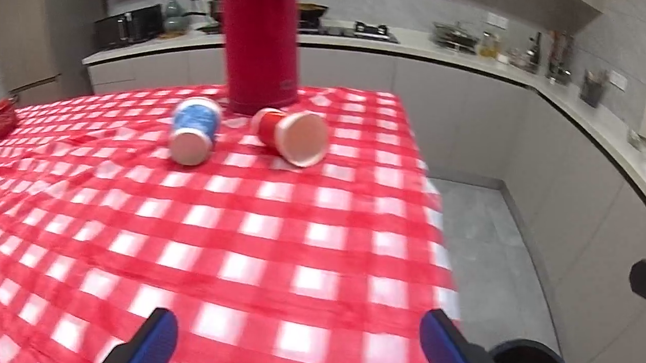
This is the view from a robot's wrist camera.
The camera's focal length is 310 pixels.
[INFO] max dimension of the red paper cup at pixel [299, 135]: 0.094 meters
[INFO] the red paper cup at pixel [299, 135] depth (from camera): 0.360 meters
